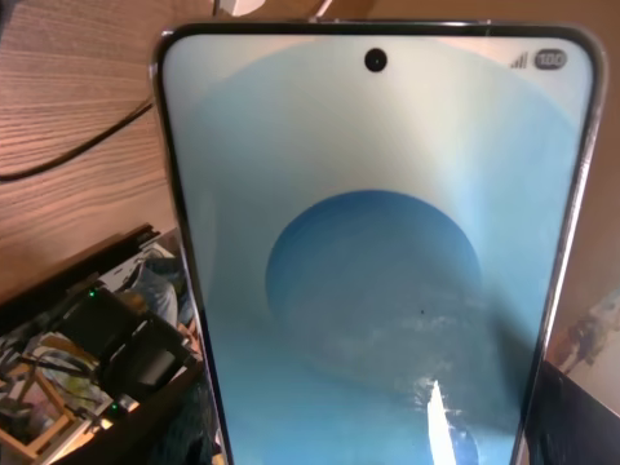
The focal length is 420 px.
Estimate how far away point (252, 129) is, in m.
0.067
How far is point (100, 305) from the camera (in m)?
0.446
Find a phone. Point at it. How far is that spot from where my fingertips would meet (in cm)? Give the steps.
Where the fingertips would meet: pixel (369, 382), depth ≈ 9.5 cm
Phone: pixel (380, 141), depth ≈ 6.8 cm
Forward = object depth - fingertip depth = 6.8 - 9.5 = -2.7 cm
Right of the fingertips ≈ 0.2 cm
Down from the fingertips ≈ -4.9 cm
Total distance = √(forward² + right² + down²) = √((-2.7)² + 0.2² + (-4.9)²) = 5.6 cm
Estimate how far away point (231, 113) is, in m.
0.067
